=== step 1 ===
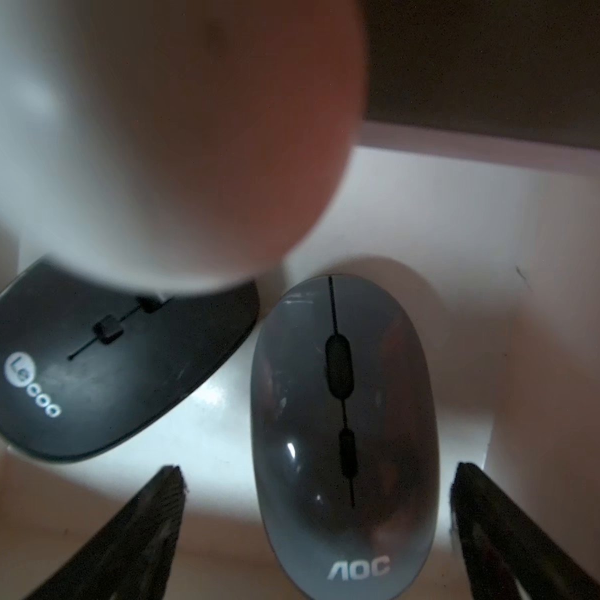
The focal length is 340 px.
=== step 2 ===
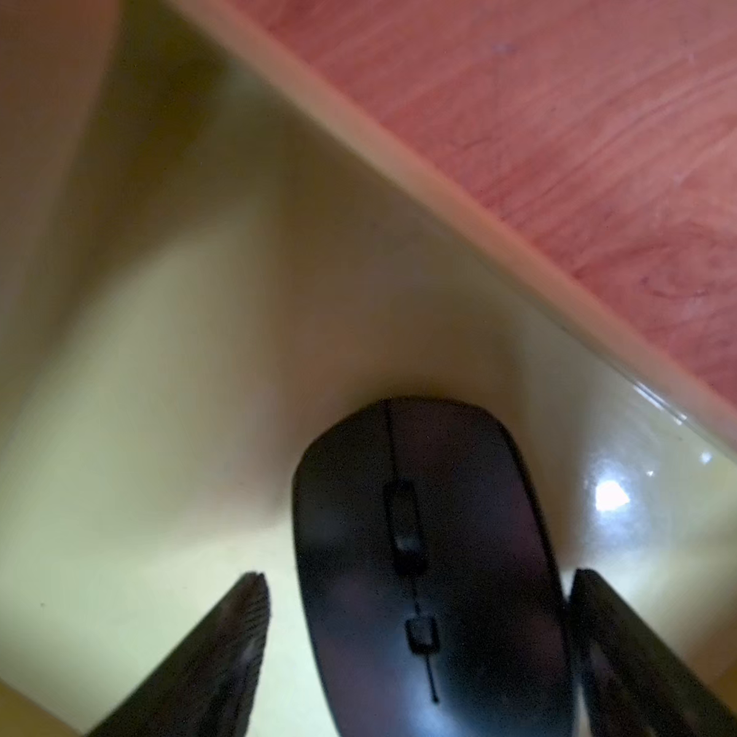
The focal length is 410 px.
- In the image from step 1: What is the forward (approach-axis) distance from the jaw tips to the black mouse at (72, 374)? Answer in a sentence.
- The fingertips would draw level with the black mouse at (72, 374) after a forward move of 15 mm.
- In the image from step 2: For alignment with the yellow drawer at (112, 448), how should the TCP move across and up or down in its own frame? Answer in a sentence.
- For the TCP to aim directly at the yellow drawer at (112, 448), the required in-plane correction is 89 mm to the left and 14 mm up.
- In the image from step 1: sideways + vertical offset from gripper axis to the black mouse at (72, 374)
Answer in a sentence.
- The gripper is lined up with the black mouse at (72, 374) once it moves 73 mm to the left and 24 mm up.
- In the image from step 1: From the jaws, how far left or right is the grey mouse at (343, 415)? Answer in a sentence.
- The lateral shift required before the jaws line up with the grey mouse at (343, 415) is 6 mm to the right.
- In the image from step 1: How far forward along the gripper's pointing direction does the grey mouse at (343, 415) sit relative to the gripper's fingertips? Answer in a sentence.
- In the gripper's forward direction, the gap from the tips to the grey mouse at (343, 415) measures 11 mm.
